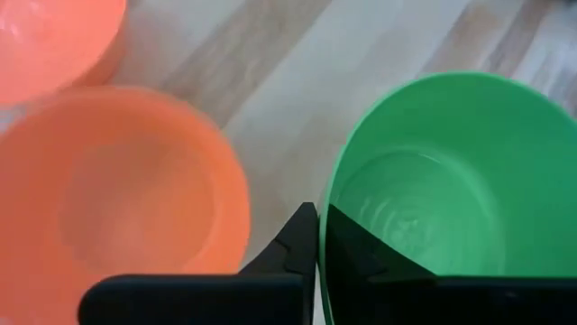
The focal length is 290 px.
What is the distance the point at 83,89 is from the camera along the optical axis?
130 millimetres

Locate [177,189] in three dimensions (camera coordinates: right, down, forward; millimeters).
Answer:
(-68, 14, 176)

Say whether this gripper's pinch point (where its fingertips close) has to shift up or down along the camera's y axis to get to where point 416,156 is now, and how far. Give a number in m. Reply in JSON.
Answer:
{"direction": "up", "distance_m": 0.023}

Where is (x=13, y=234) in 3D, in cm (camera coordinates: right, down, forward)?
(-13.0, 3.2, 13.7)

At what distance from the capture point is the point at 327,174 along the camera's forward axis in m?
0.205

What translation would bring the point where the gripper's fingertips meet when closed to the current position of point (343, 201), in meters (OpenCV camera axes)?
(0.013, -0.003, 0.021)

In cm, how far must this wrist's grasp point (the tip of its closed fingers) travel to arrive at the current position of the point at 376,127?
4.3

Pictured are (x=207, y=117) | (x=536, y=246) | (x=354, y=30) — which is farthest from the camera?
(x=354, y=30)

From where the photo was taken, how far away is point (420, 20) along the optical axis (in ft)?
0.770

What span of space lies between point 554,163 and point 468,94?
45 millimetres

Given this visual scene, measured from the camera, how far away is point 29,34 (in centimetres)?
16.4

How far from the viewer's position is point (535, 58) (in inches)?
10.35

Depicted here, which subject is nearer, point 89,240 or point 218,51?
point 89,240

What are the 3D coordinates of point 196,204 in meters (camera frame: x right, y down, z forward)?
(-0.057, 0.024, 0.178)

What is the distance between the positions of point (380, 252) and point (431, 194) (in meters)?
0.083

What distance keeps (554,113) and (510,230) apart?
0.054 metres

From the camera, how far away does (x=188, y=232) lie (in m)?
0.176

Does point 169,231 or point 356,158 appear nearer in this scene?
point 356,158

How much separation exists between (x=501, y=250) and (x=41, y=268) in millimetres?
220

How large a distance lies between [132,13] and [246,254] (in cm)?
16.7

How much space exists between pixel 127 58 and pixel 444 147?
0.186 metres

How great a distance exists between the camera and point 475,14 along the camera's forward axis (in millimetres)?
250

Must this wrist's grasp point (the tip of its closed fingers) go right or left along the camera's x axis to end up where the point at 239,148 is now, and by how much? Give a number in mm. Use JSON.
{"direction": "left", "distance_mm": 43}

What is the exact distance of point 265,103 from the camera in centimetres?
19.8

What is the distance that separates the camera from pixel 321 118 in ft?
0.680

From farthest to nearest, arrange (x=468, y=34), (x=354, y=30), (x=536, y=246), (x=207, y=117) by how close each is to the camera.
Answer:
(x=468, y=34)
(x=354, y=30)
(x=207, y=117)
(x=536, y=246)

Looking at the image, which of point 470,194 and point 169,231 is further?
point 169,231
